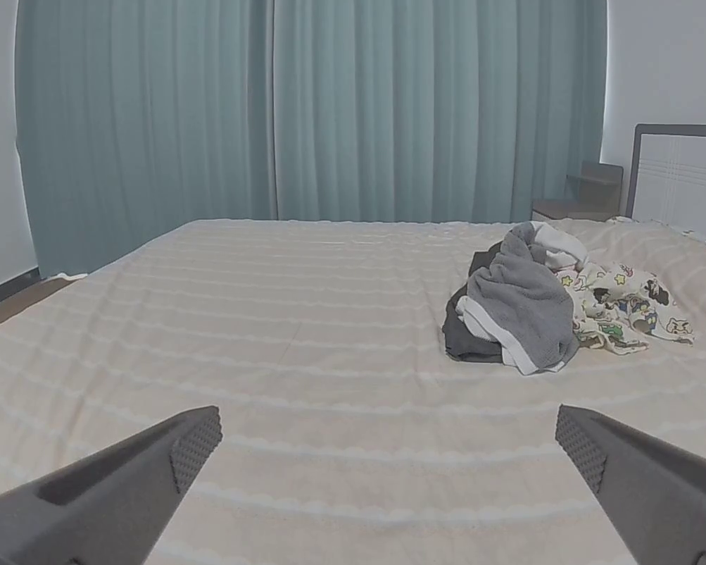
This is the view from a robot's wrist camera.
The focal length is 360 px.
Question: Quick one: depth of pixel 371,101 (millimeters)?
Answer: Around 1539 millimeters

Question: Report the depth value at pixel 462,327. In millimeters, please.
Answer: Around 622 millimeters

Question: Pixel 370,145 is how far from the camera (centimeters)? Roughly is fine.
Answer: Around 162 centimeters

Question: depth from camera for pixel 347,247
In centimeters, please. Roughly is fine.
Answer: Around 116 centimeters

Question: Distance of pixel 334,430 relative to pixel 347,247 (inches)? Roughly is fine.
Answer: Around 30 inches

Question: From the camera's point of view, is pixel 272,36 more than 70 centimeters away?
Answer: Yes

